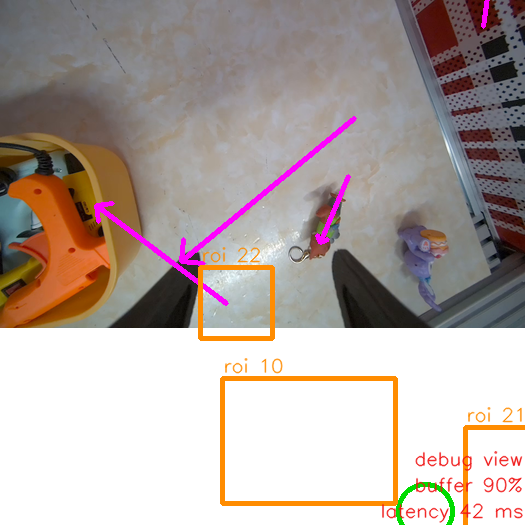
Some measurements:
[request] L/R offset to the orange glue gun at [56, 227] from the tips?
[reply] It comes to 19 centimetres to the left.
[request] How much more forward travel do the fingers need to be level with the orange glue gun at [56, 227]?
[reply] 6 centimetres in the pointing direction.
